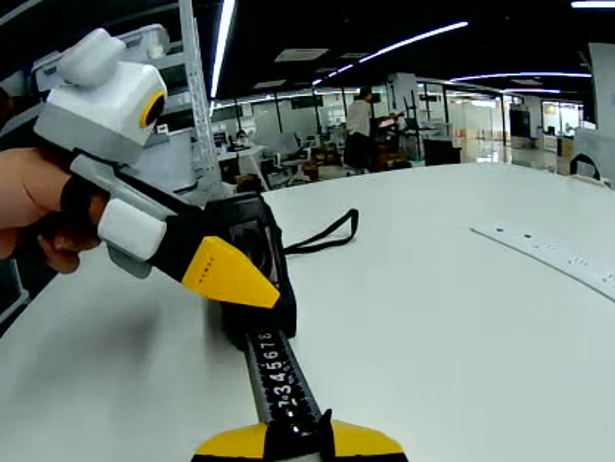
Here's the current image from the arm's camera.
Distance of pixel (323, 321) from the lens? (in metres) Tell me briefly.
About 0.20m from the camera.
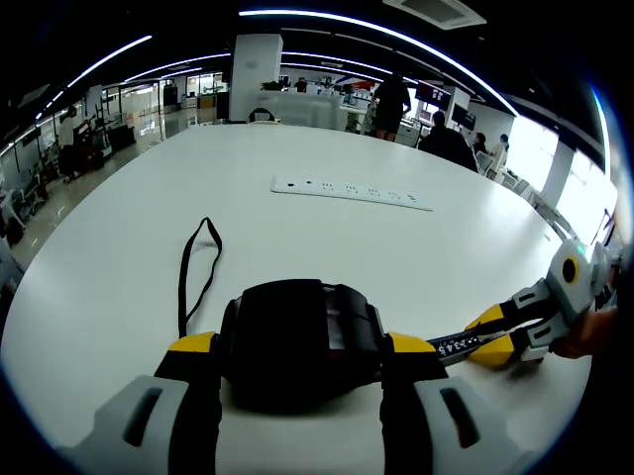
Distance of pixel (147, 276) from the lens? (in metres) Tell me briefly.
About 0.16m from the camera.
